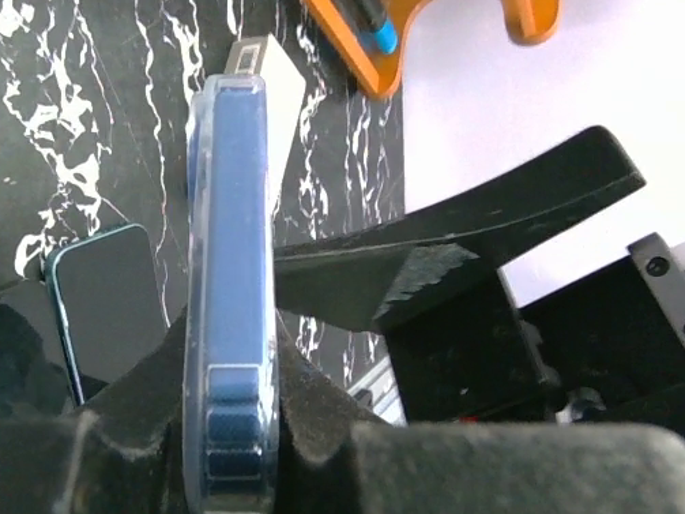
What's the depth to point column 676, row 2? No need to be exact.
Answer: 621 mm
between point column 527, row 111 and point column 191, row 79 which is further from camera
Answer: point column 527, row 111
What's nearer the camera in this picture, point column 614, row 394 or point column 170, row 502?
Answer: point column 170, row 502
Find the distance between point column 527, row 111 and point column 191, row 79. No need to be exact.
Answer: 452 mm
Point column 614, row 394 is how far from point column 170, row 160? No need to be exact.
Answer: 264 mm
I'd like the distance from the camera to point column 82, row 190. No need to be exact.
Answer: 288 mm
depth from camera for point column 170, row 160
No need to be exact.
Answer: 348 mm
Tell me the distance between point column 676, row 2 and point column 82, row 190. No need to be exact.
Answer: 600 mm
